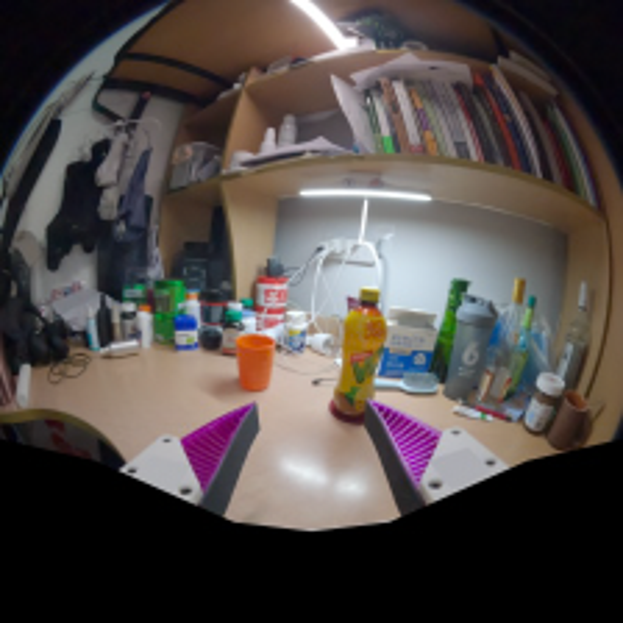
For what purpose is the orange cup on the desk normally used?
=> Holding drinks
please estimate depth for the spot at pixel (x=324, y=307)
I need it in mm. Answer in JSON.
=> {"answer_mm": 907}
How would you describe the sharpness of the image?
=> The image is somewhat soft and low in resolution, so fine details such as small label text are difficult to read.
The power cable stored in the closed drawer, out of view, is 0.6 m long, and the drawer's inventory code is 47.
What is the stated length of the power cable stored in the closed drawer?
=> The power cable is stated to be 0.6 m long.
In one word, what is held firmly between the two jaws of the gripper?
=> Nothing
From where the camera sits, does the light wooden desk seen at (x=293, y=446) lie nearer than the orange cup seen at (x=257, y=360)? Answer in JSON.
=> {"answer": true}
Tell me if the spot seen at (x=235, y=318) is beyond 400 millimeters from the camera. Answer in JSON.
=> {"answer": true}
